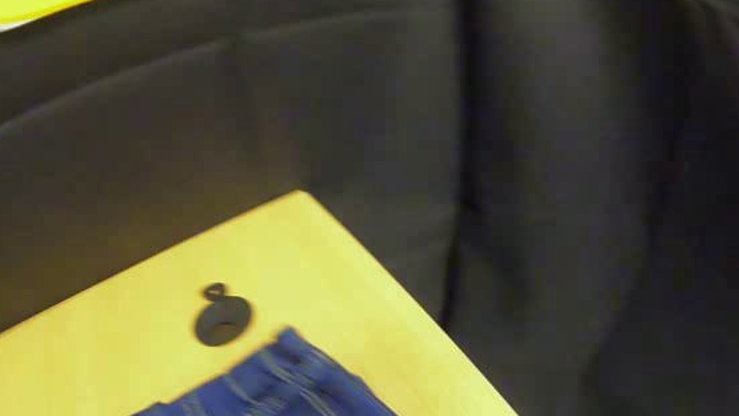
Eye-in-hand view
(1) Tell me the distance from the camera to the surface at (28, 383). Report lengths in inches.
Solution: Approximately 7.1 inches.
(2) Which is at a greater distance from the camera, the surface at (402, 359) or the surface at (516, 62)?
Solution: The surface at (516, 62) sits farther back.
(3) the surface at (412, 352) vs the surface at (58, 106), which is further away
Solution: The surface at (58, 106) is the more distant one.
(4) What distance is the surface at (560, 75) from the camera at (inches)?
Solution: Approximately 15.4 inches.
(5) What distance separates the surface at (396, 308) from the camera (inches)?
Solution: About 8.8 inches.
(6) Not the pixel distance, the real one: how far is the surface at (402, 359) from the surface at (560, 75) (inches)?
Solution: About 14.3 inches.
(7) I need the actual distance from the surface at (58, 106) to the surface at (396, 308), not the on-screen one. Report lengths in inches.
Solution: Just about 10.9 inches.
